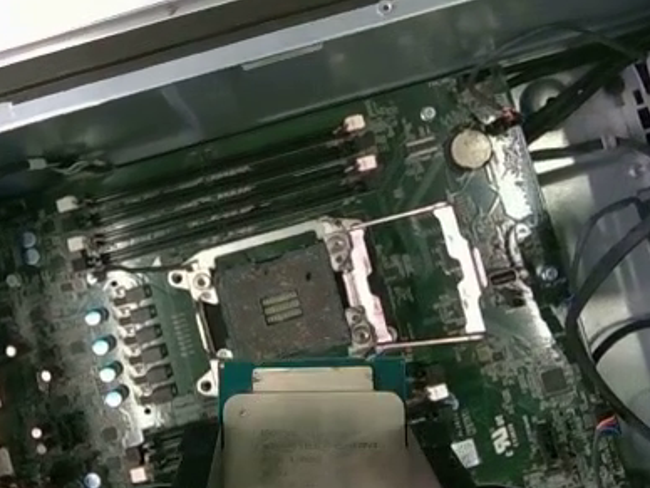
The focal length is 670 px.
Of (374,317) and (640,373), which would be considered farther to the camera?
(640,373)

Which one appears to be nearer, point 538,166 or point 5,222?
point 5,222

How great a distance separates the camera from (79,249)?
31.5cm

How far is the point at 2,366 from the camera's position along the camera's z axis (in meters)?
0.314

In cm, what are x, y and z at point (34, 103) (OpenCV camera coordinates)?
(-8.5, -4.1, 18.6)

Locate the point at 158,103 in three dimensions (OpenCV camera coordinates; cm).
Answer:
(-6.4, -5.4, 24.7)

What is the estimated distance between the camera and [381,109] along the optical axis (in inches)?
13.43

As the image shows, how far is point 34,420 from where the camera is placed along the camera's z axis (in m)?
0.329

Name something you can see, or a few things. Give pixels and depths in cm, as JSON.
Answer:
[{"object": "cpu cover", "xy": [421, 272], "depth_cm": 34.2}]

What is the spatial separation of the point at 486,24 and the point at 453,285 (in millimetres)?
134

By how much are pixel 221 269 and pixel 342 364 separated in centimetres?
17.7

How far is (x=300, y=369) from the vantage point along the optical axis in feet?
0.532

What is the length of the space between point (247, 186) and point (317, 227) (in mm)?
41

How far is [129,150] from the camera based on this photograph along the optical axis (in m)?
0.326

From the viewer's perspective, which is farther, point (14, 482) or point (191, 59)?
point (14, 482)

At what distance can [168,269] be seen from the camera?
33.2cm

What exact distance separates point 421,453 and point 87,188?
0.244 meters

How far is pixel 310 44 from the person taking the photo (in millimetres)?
191
